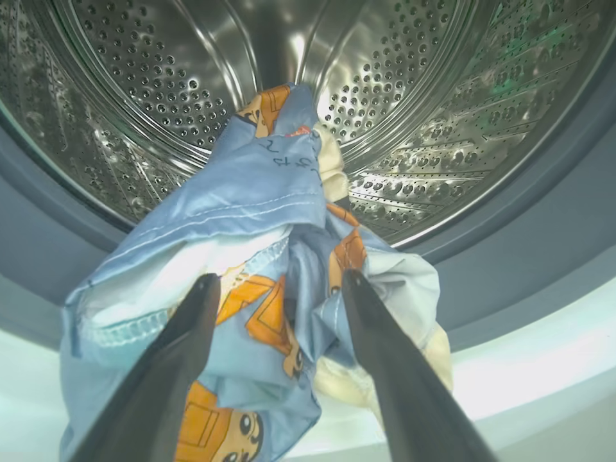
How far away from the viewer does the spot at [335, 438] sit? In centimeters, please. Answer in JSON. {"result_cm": 22.4}
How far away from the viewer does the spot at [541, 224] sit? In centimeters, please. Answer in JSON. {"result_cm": 18.1}
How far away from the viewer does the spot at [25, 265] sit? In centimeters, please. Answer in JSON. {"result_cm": 11.3}
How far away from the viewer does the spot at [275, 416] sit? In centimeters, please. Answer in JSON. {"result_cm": 15.7}
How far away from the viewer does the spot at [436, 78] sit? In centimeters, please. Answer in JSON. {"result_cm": 42.7}
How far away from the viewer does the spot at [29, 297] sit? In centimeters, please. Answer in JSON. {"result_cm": 11.0}
